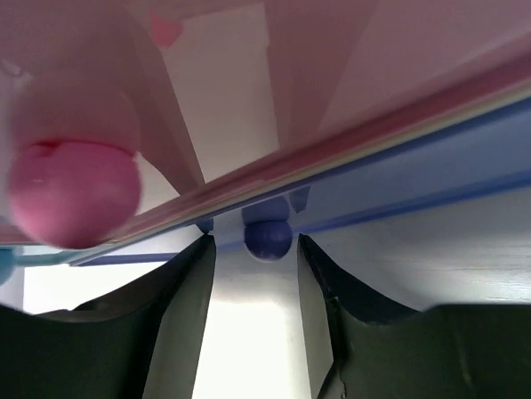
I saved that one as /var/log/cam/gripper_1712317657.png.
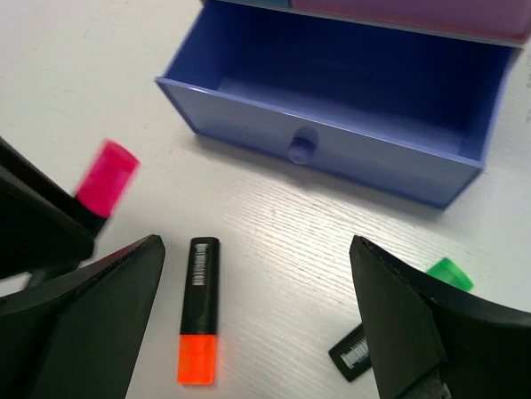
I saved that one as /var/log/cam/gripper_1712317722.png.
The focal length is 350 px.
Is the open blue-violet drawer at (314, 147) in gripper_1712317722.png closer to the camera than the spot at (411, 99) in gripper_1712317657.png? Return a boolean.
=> False
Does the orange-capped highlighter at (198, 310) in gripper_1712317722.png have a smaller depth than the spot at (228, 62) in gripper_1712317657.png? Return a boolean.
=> False
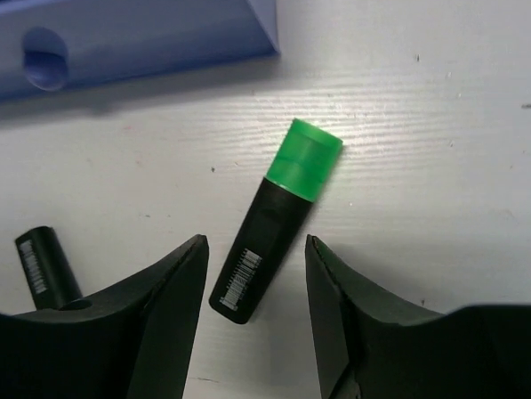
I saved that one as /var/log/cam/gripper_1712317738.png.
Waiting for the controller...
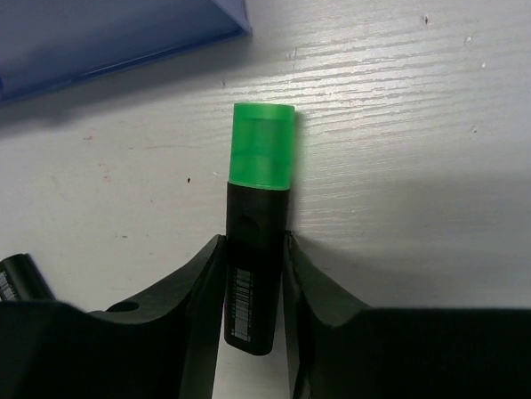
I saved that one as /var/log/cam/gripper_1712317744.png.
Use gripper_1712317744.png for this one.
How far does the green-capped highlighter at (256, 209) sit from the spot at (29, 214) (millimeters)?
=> 143 mm
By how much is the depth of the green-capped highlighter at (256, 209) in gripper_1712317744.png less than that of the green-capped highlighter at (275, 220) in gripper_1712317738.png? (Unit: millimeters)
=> 30 mm
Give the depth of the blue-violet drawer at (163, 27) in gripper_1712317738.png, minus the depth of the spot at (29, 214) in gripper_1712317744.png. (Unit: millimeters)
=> -48 mm
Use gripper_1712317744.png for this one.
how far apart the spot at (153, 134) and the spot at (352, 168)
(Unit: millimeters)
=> 92 mm
